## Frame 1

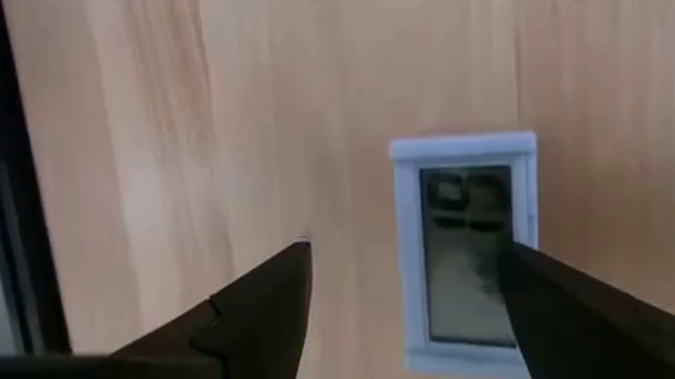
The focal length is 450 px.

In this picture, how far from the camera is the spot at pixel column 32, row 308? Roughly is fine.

8 in

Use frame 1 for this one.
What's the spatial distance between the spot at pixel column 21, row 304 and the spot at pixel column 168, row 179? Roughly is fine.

4 in

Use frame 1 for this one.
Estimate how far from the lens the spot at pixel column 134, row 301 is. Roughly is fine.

7 in

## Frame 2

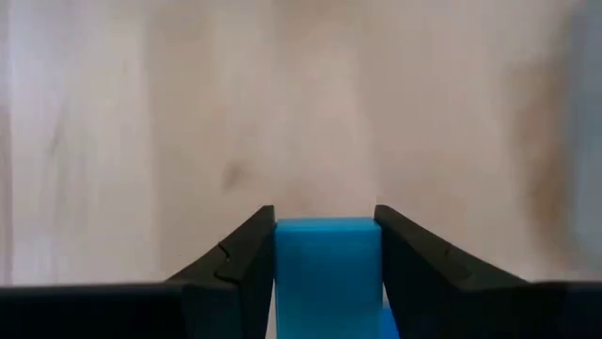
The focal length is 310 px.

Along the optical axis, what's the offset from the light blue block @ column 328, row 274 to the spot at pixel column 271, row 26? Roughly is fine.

4 in

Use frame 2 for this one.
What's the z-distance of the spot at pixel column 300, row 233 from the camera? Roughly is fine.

3 in

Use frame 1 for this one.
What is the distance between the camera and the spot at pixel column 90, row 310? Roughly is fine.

7 in

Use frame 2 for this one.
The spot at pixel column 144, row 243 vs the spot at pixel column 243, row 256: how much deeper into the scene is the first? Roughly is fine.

4 in

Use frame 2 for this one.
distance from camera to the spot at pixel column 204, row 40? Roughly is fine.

8 in

